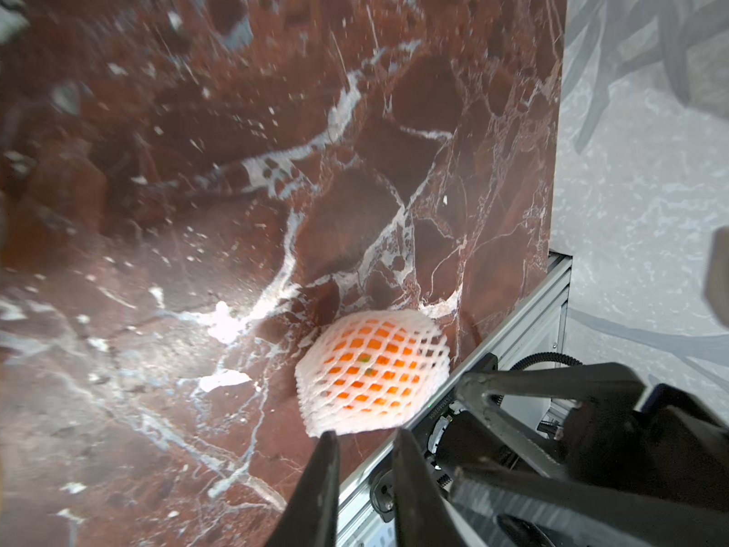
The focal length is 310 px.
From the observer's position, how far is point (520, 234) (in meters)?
0.352

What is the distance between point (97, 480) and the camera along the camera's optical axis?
0.148 m

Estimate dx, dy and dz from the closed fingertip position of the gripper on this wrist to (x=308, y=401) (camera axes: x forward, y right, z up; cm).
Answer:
(8.0, -3.2, -1.8)

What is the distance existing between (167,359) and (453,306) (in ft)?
0.786

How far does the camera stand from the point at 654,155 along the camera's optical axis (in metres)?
0.350

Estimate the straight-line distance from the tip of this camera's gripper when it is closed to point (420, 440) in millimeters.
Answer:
243

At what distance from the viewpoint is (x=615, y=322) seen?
1.525 feet

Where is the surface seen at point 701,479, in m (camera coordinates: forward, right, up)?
(0.102, 0.113, -0.065)

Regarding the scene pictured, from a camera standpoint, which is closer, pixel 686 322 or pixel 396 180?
pixel 396 180

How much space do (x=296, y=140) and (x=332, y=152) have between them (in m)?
0.023

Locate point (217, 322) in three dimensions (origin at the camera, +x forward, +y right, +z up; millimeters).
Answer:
(165, -79, -25)

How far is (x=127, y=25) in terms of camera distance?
0.116 metres

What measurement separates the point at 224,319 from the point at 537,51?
1.125 ft

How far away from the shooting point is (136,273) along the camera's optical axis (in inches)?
5.40

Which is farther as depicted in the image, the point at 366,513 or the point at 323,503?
the point at 366,513

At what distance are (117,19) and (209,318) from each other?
0.397 feet

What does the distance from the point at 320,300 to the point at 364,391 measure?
0.207 ft

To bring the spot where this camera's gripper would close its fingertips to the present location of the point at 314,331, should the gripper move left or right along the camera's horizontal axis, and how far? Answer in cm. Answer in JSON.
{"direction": "left", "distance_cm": 3.4}

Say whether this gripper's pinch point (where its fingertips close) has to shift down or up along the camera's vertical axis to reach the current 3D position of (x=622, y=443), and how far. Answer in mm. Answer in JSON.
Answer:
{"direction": "down", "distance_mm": 23}

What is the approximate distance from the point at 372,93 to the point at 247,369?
174 mm

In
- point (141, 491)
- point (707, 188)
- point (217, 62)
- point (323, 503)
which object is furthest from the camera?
point (707, 188)

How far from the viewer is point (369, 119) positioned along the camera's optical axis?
0.192 meters

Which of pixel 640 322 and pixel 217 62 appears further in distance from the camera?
pixel 640 322

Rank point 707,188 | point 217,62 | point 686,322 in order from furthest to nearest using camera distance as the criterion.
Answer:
point 686,322
point 707,188
point 217,62

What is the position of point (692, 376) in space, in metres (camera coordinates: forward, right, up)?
(0.415, 0.446, -0.131)

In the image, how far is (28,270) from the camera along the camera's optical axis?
0.381 feet

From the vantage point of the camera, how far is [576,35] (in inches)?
14.09
